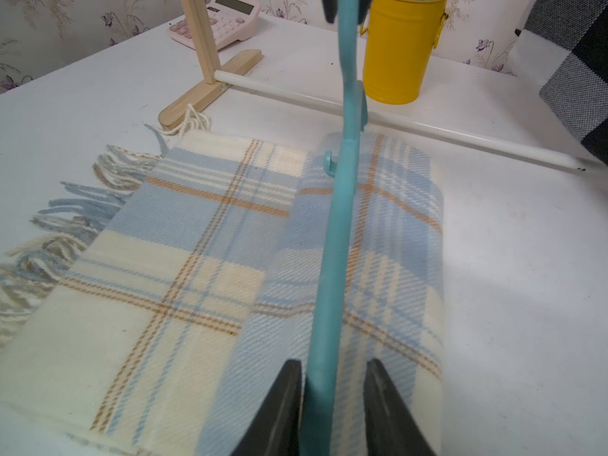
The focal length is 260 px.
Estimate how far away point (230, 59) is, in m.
0.438
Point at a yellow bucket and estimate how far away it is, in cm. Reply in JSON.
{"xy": [405, 22], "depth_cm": 30.3}
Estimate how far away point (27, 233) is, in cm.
23.3
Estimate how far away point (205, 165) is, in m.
0.265
